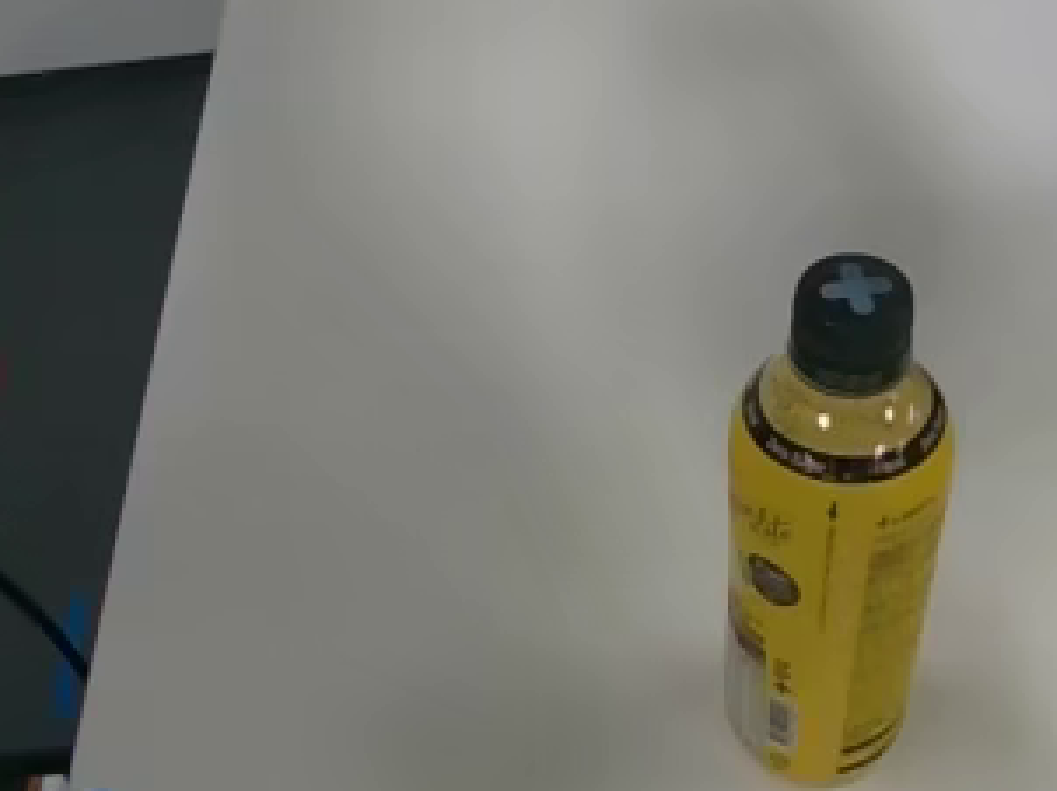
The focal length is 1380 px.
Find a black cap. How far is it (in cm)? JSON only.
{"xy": [841, 320], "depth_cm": 33.7}
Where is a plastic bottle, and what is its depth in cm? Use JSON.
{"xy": [841, 467], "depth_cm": 35.7}
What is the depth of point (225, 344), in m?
0.616
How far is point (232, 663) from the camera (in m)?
0.506
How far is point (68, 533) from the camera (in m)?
1.571
